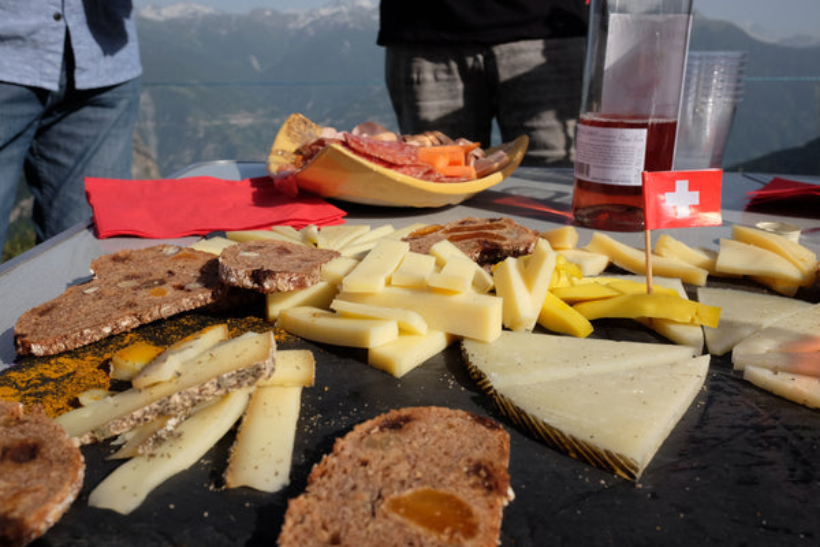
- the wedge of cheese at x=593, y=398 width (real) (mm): 40
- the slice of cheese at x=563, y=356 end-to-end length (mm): 82
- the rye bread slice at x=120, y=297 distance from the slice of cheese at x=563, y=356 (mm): 181
